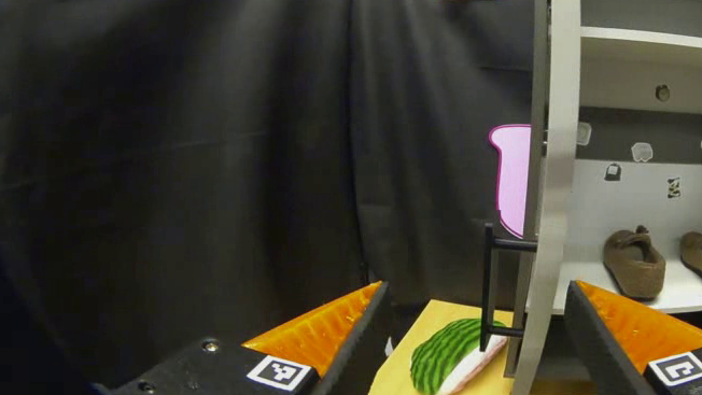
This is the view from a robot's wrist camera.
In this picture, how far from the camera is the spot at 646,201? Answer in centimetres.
Its depth is about 50.1 centimetres.
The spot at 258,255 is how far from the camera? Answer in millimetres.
Its depth is about 600 millimetres.
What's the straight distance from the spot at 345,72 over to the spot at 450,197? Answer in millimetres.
approx 390 millimetres
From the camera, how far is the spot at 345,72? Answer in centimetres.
70.6 centimetres.
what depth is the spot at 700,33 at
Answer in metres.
It's roughly 0.317 metres from the lens.
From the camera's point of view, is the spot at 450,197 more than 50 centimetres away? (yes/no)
yes
